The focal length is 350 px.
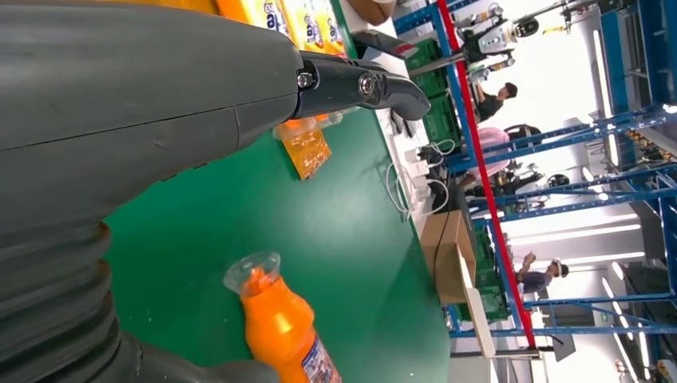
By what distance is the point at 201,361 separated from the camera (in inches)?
13.48

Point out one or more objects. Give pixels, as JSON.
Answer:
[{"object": "bottle", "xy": [283, 326]}]
